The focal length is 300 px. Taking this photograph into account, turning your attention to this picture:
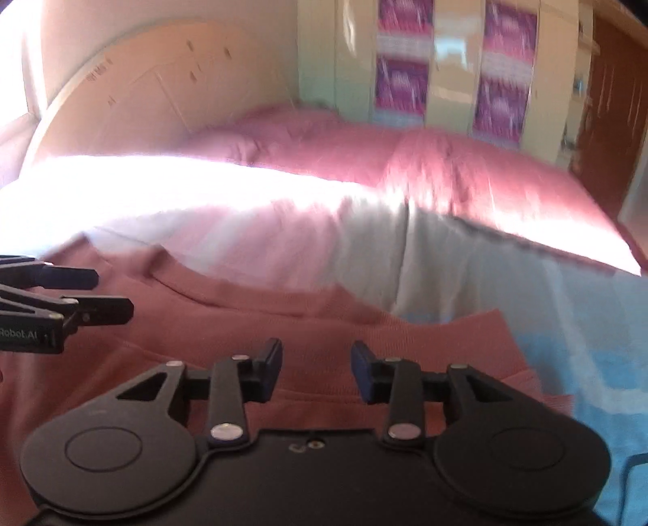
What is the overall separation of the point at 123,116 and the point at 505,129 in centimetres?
226.8

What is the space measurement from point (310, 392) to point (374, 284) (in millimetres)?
102

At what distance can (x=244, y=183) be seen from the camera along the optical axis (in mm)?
354

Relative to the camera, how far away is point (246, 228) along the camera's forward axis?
0.281 m

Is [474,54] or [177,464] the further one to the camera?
[474,54]

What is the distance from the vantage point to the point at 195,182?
1.198 feet

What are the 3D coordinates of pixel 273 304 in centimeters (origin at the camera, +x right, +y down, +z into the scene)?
(-3.4, 1.9, 21.2)

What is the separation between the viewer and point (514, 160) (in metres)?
1.127

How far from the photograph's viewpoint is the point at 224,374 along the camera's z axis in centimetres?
8.4

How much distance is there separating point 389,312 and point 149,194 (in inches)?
13.43

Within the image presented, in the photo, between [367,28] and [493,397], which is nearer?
[493,397]

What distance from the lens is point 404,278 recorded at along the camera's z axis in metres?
0.232

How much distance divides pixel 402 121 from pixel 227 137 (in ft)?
4.492

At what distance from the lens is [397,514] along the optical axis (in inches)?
1.47

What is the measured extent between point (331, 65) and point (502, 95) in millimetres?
1250

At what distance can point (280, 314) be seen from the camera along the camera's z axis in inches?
8.11

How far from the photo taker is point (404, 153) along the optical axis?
1.075 meters

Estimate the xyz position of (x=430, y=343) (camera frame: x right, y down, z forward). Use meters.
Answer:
(0.069, 0.041, 0.179)

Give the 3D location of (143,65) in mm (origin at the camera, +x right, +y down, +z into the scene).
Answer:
(-660, -795, 769)

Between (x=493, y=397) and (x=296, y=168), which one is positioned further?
(x=296, y=168)

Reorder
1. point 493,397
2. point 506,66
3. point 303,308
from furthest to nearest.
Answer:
point 506,66, point 303,308, point 493,397

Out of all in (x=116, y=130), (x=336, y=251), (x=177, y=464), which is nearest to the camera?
(x=177, y=464)

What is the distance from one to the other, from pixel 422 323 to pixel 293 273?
0.347 ft
